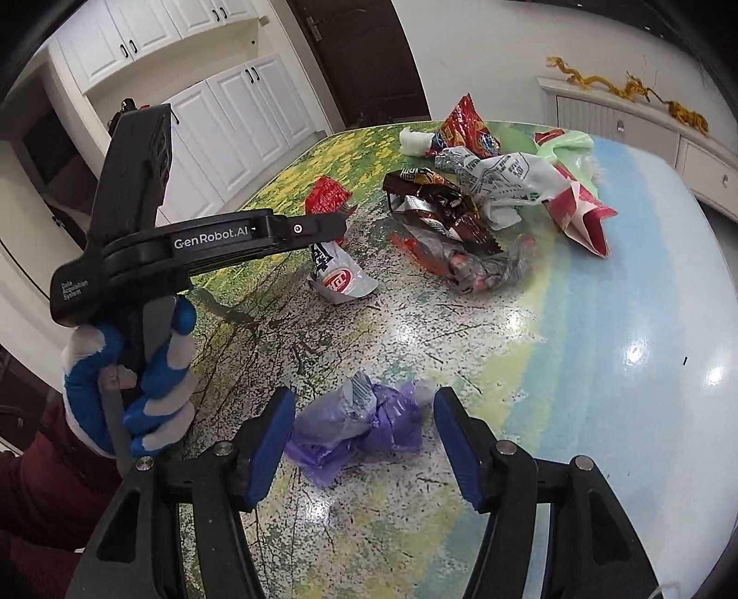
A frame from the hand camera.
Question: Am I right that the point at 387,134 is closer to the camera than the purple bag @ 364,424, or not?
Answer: No

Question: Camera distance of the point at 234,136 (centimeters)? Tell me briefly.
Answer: The point at 234,136 has a depth from the camera of 141.3 cm.

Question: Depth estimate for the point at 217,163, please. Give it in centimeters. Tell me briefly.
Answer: From the lens, the point at 217,163 is about 139.7 cm away.

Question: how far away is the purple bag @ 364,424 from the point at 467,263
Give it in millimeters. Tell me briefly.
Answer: Measured in 3D, the distance from the point at 467,263 to the purple bag @ 364,424 is 96 mm.

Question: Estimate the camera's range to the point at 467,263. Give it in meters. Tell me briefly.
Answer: Relative to the camera, the point at 467,263 sits at a depth of 0.141 m.

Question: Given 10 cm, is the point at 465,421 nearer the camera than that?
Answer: Yes

